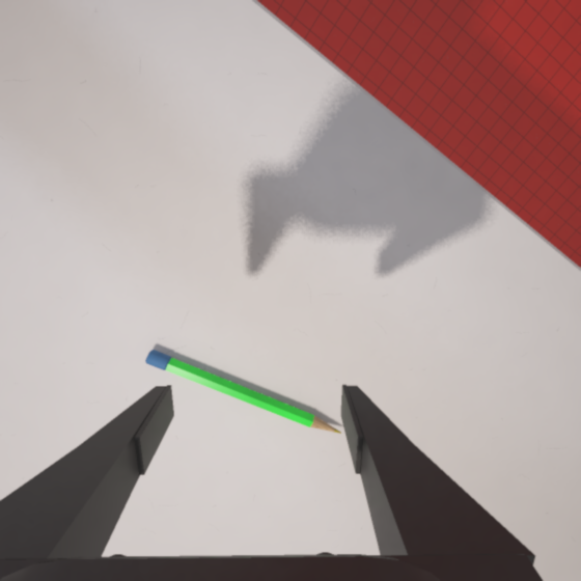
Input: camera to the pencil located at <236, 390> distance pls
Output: 20.8 centimeters or so.
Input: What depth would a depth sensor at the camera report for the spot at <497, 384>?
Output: Depth: 21.8 centimeters.
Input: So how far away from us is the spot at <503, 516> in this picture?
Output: Estimated at 24.9 centimeters.
